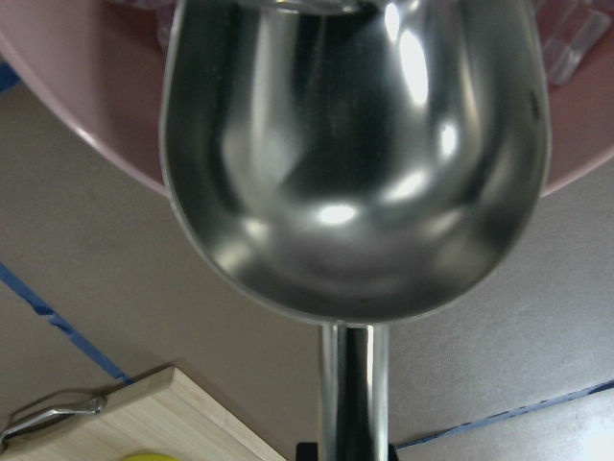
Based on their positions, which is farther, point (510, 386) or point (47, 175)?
point (510, 386)

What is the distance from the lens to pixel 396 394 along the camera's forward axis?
35.9 cm

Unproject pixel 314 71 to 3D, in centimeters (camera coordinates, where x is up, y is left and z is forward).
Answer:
(3.9, -0.1, 10.9)

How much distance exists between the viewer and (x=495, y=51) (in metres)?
0.115

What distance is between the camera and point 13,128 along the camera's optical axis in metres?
0.214

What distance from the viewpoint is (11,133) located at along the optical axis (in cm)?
21.5

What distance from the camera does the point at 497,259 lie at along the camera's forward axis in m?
0.110

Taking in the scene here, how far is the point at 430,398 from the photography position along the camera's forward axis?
36.5 centimetres

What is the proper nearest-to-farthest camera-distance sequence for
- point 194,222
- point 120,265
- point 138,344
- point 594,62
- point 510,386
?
point 194,222 < point 594,62 < point 120,265 < point 138,344 < point 510,386

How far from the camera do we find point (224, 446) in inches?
13.96

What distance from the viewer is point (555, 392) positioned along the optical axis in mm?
372

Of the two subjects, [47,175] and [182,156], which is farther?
[47,175]

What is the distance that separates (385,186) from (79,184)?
0.187 m

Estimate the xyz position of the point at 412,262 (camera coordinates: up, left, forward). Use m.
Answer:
(-0.008, -0.025, 0.107)

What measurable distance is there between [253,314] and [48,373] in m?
0.157

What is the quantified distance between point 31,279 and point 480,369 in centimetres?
32.2

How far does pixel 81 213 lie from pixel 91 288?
2.18 inches

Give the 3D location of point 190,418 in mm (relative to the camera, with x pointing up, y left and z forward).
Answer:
(-141, 88, 331)

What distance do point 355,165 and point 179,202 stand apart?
1.71 inches

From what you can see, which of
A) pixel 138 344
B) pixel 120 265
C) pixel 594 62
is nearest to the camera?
pixel 594 62

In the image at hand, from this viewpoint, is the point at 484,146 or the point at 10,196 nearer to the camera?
the point at 484,146

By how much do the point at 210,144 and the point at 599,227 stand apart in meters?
0.262

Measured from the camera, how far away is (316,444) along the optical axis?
0.120 meters
